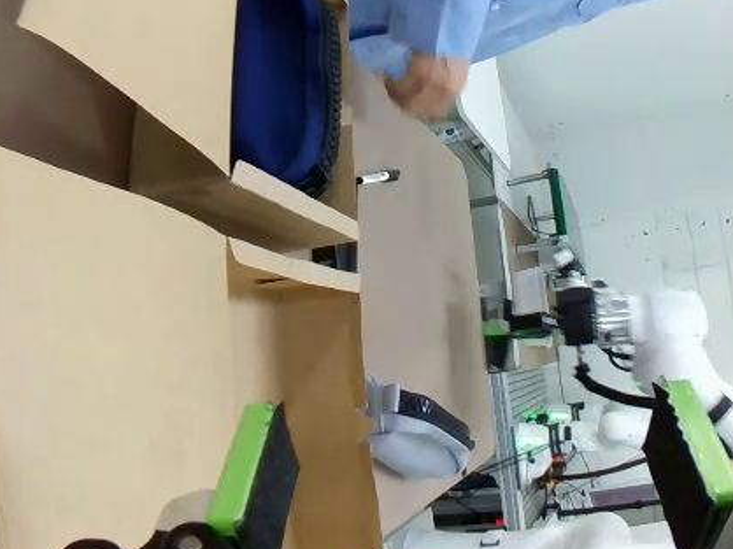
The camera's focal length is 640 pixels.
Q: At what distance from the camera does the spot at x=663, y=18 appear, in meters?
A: 2.645 m
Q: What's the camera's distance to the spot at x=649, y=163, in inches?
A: 131.6 in
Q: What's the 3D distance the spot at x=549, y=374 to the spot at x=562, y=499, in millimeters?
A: 599 mm
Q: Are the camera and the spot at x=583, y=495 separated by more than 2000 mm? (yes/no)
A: Yes
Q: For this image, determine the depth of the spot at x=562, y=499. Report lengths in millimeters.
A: 2462 mm
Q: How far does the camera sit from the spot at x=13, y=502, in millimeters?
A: 170 mm
